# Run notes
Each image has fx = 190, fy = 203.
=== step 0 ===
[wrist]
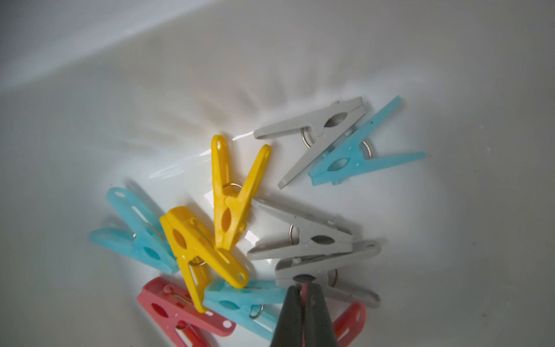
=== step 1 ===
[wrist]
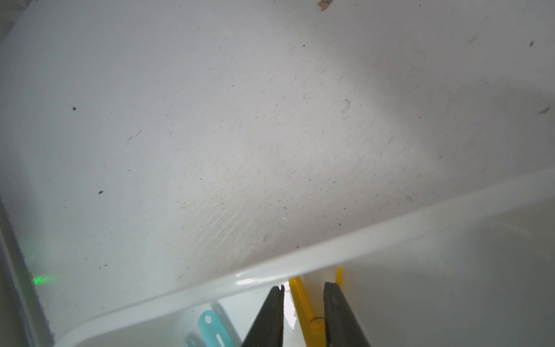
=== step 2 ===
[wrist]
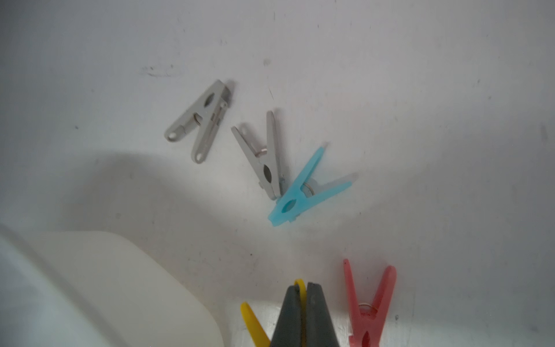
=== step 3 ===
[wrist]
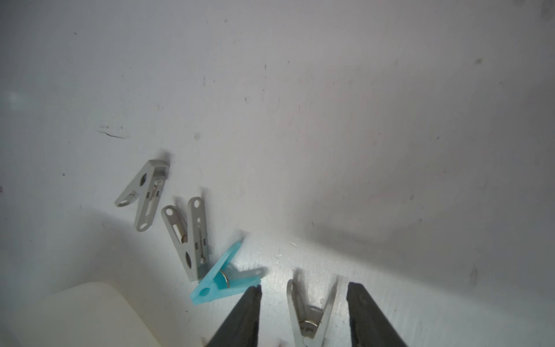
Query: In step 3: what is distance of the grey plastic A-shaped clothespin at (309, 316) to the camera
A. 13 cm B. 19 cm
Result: A.
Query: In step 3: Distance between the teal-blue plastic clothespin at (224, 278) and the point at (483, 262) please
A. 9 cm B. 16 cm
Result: B.
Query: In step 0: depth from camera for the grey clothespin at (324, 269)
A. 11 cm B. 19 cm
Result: A.
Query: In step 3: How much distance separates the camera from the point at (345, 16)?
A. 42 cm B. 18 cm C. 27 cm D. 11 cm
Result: D.
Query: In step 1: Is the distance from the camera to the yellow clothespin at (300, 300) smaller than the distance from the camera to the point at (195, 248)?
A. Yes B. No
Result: A.
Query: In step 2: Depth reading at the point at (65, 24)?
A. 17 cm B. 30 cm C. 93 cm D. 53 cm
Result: A.
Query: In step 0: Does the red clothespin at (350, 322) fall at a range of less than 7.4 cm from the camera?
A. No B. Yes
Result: A.
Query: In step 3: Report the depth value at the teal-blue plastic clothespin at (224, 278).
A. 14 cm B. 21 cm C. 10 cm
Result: A.
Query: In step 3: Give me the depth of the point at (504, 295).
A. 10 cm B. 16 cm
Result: A.
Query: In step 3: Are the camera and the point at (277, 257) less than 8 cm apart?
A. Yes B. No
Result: B.
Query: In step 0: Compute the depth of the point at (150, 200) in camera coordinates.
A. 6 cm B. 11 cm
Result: B.
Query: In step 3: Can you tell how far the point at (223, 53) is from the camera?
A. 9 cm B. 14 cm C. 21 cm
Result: B.
